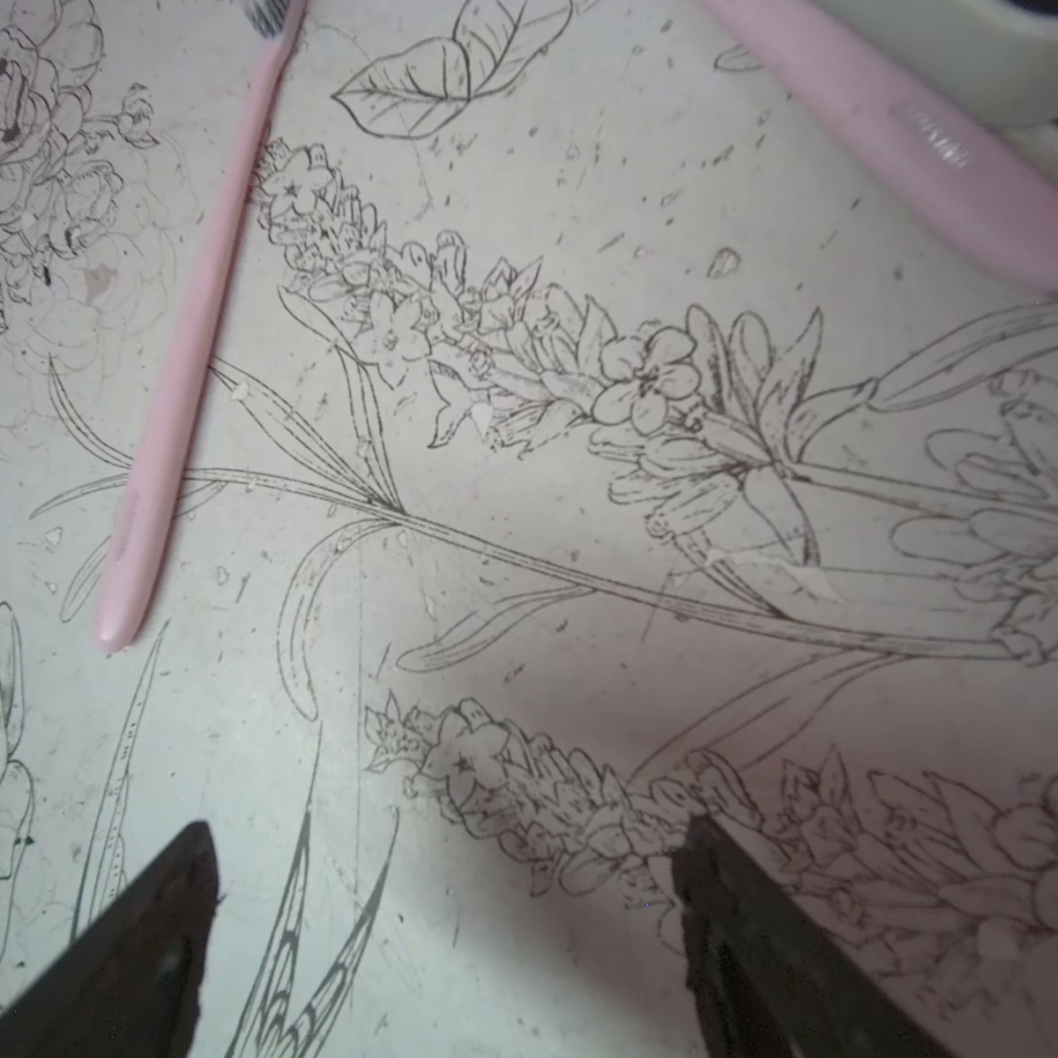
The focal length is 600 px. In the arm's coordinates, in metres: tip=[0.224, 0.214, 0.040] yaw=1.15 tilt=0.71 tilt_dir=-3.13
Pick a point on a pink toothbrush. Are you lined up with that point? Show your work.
Pink toothbrush: at (934, 156)
Spot straight below the gripper: (502, 804)
Offset right in the picture ≈ 0.085 m
Offset up in the picture ≈ 0.116 m
Picture right, in the arm's axes = (cos(yaw), sin(yaw)) = (cos(1.15), sin(1.15)) = (0.408, 0.913)
Picture up, in the arm's axes = (-sin(yaw), cos(yaw)) = (-0.913, 0.408)
Move = offset right × picture right + offset up × picture up = 0.085 × (0.408, 0.913) + 0.116 × (-0.913, 0.408) = (-0.071, 0.125) m
Target = tip + move = (0.224, 0.214) + (-0.071, 0.125) = (0.153, 0.339) m
Length of the move = √((-0.071)² + 0.125²) = 0.144 m
Lined up (within 0.02 m)? 0.144 ≥ 0.02, so no
